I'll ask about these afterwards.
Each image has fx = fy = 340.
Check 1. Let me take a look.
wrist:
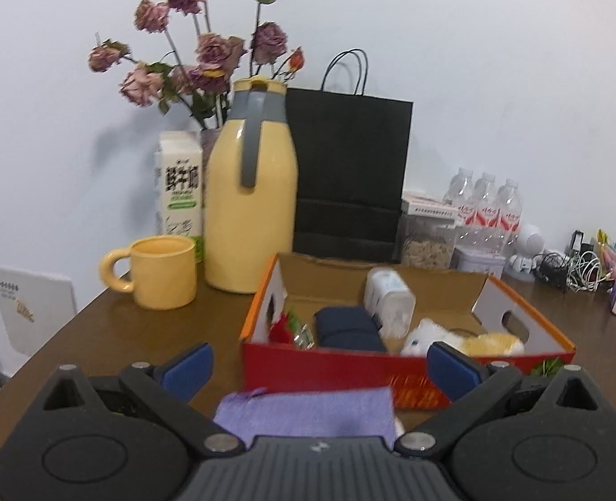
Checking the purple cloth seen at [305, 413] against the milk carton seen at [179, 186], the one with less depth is the purple cloth.
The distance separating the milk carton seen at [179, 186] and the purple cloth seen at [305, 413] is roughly 43.0 cm.
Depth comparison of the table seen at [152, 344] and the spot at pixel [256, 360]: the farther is the table seen at [152, 344].
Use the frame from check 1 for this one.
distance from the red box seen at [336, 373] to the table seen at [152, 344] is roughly 21.7 cm
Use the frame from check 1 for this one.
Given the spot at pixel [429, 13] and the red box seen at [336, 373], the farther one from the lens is the spot at pixel [429, 13].
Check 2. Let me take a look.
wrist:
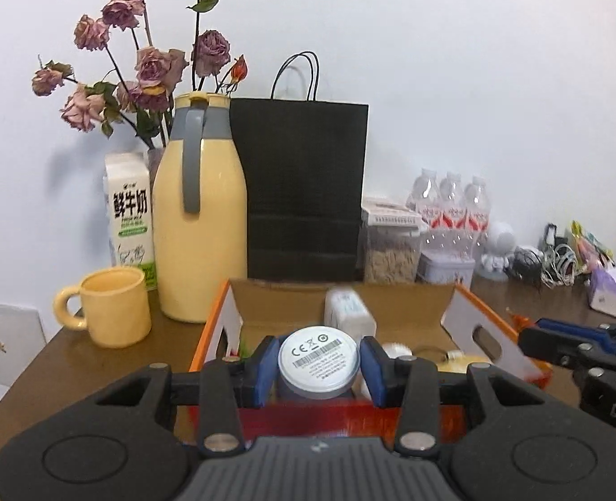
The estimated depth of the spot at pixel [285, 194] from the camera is 56.1 cm.
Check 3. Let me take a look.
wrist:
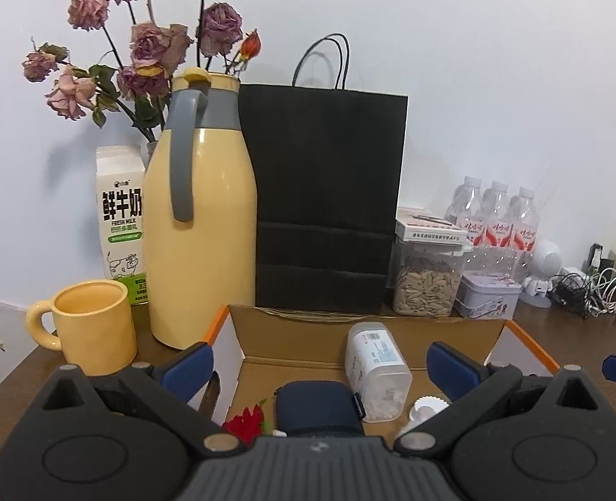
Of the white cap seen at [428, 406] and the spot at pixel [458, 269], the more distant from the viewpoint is the spot at pixel [458, 269].
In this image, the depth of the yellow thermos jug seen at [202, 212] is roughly 32.1 cm.
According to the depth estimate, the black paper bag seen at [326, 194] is 46.6 cm from the camera.
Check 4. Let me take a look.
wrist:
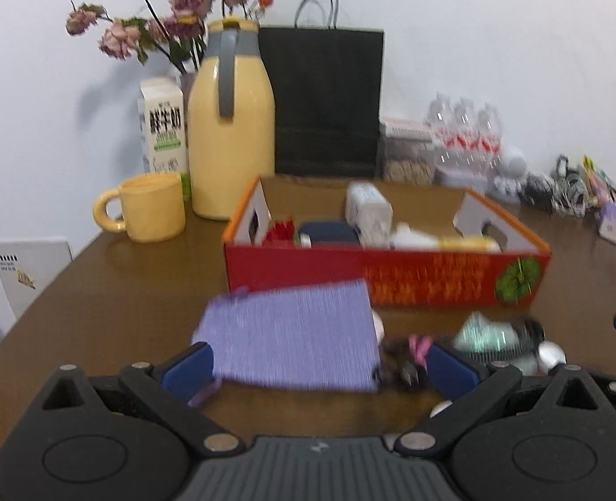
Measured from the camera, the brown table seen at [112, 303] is 30.7 cm away.
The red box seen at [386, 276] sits 28.6 cm from the camera.
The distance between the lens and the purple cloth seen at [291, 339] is 24.6 cm.
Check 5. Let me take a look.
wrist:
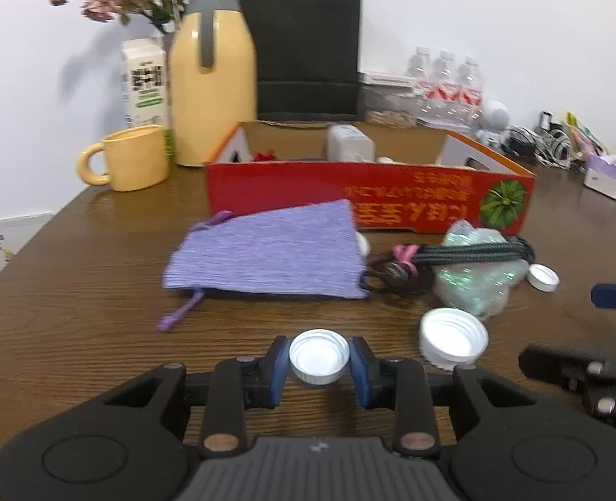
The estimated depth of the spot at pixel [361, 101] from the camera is 61.2 cm.
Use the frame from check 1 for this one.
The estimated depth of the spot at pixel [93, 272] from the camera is 76.6 cm.
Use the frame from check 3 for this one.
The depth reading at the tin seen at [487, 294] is 47.8 cm.
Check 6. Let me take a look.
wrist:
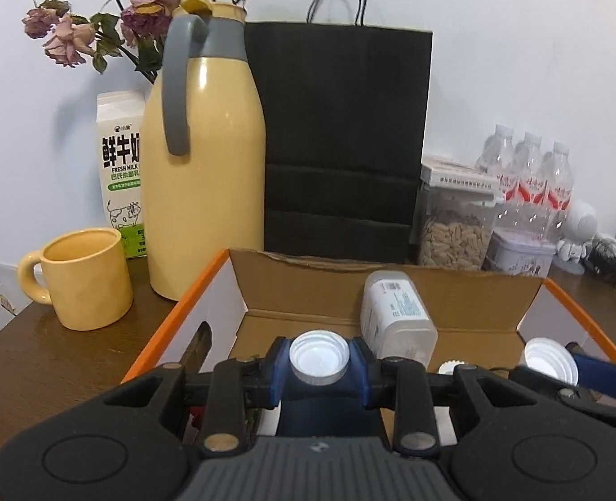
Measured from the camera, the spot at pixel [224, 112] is 28.4 cm away.
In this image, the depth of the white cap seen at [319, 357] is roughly 13.3 cm.
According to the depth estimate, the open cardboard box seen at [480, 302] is 30.0 cm from the camera.
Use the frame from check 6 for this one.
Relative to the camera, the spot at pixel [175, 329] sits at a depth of 19.3 cm.
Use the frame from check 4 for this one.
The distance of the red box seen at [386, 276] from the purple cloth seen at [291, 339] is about 10.0 cm.
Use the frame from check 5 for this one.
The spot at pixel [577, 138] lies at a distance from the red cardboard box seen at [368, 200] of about 84.3 cm.
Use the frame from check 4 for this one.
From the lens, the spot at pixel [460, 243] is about 31.9 cm away.
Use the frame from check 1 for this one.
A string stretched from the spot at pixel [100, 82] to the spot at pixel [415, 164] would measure 77.3 cm.
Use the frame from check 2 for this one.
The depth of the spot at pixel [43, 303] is 68.7 cm.
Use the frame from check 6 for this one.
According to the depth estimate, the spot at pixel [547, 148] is 47.6 cm from the camera.
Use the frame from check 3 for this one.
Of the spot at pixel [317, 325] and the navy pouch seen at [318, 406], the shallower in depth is the navy pouch seen at [318, 406].
